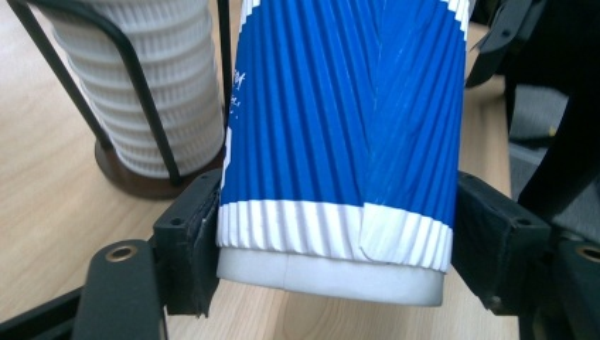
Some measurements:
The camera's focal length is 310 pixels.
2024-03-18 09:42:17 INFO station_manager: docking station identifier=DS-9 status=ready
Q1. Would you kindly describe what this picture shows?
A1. The picture shows a blue and white ribbed paper cup between the black jaws of a gripper above a light wooden surface, with a white ribbed object in a dark wire holder at the left.

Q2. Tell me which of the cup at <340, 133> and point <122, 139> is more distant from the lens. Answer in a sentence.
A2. Of the cup at <340, 133> and point <122, 139>, the more distant from the viewpoint is point <122, 139>.

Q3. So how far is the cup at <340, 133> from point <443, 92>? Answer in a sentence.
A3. distance from the cup at <340, 133> to point <443, 92> is roughly 25 mm

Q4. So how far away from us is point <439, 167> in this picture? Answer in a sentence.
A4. The camera sees point <439, 167> at a depth of 63 mm.

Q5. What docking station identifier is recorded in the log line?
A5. DS-9

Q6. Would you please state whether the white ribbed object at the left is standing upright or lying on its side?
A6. The white ribbed object is standing upright.

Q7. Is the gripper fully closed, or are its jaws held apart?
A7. Its jaws are held apart.

